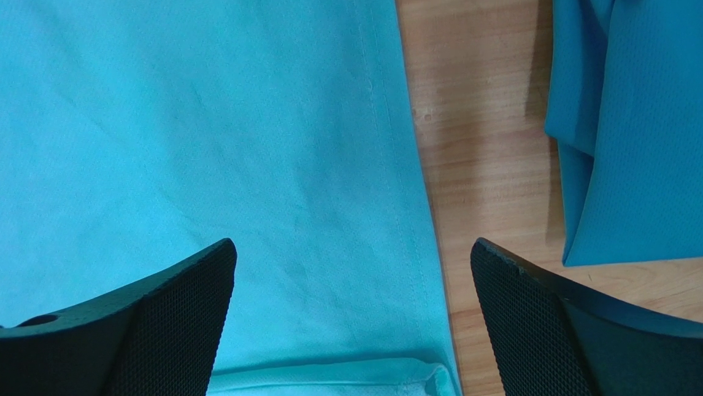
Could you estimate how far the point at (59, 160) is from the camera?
About 205mm.
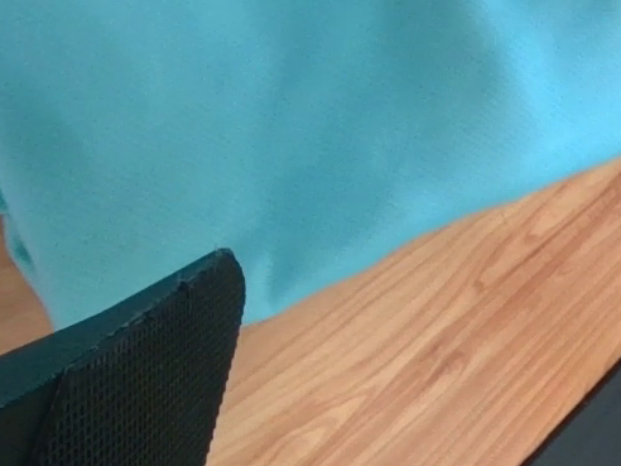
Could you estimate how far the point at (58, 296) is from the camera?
About 197mm.
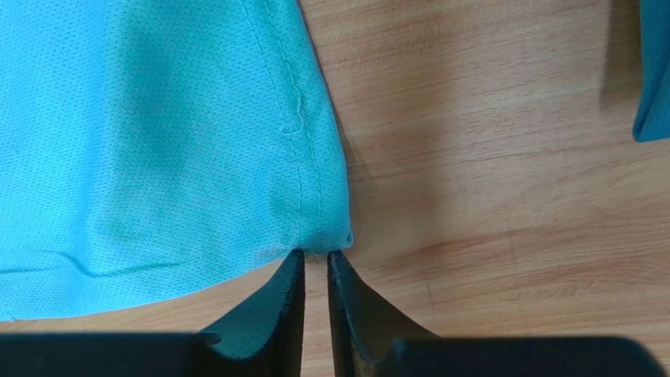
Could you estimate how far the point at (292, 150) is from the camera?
About 135mm.
